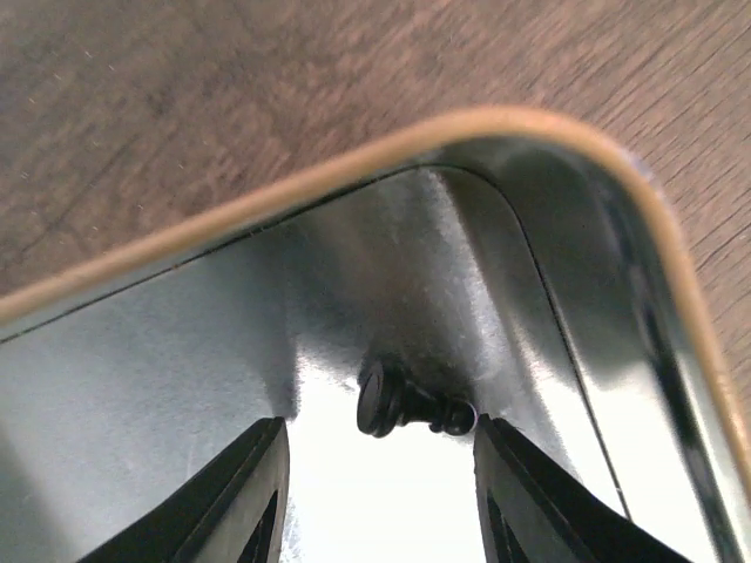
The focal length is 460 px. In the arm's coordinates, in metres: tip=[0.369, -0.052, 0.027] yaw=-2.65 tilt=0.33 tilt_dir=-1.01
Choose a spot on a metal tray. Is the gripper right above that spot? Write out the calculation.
Metal tray: at (494, 246)
Where the gripper would land: (381, 431)
Offset right in the image ≈ 0.025 m
Offset up in the image ≈ 0.040 m
Image right, in the arm's axes = (cos(yaw), sin(yaw)) = (cos(-2.65), sin(-2.65)) = (-0.882, -0.472)
Image up, in the arm's axes = (-sin(yaw), cos(yaw)) = (0.472, -0.882)
Move = offset right · image right + offset up · image up = 0.025 · (-0.882, -0.472) + 0.040 · (0.472, -0.882) = (-0.003, -0.047) m
Goal = tip + move = (0.369, -0.052) + (-0.003, -0.047) = (0.366, -0.099) m
Distance to move = √((-0.003)² + (-0.047)²) = 0.047 m
Lined up (within 0.02 m)? 0.047 ≥ 0.02, so no
